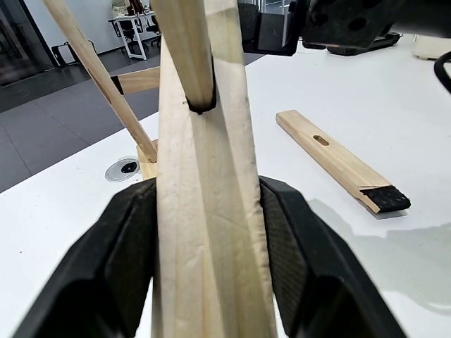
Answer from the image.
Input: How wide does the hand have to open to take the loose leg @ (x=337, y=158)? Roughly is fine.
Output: 44 mm.
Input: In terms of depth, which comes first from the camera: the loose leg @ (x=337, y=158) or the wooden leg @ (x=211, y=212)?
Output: The wooden leg.
